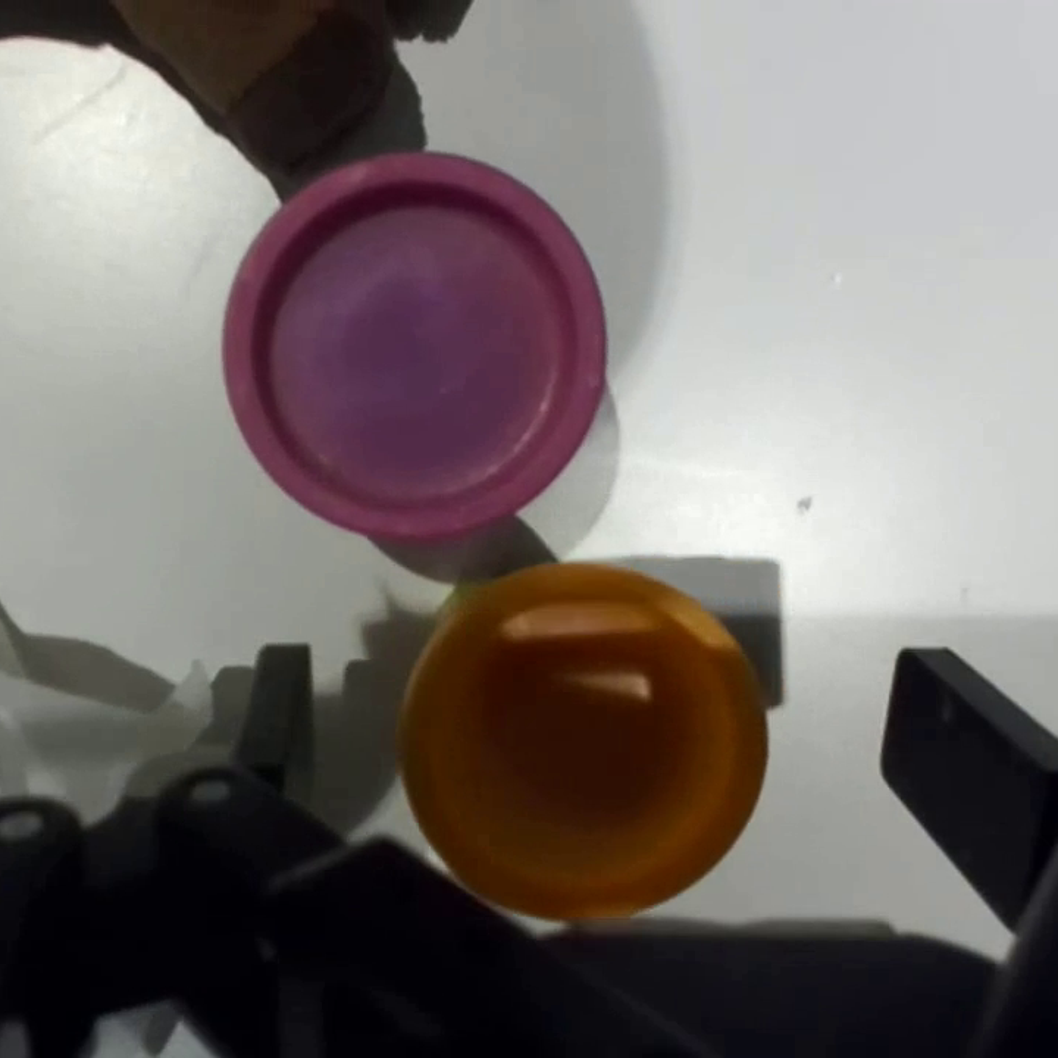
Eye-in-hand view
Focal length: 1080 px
Quick one: is the pink-lidded tub near (418, 346) under 95 mm wide? Reply YES or NO.
Answer:
YES
What's the z-distance of the pink-lidded tub near (418, 346) from the camera, in mm?
Answer:
145 mm
Compute the depth of the yellow-orange tub near (585, 838) in camera coordinates. Give it in mm.
Answer:
154 mm
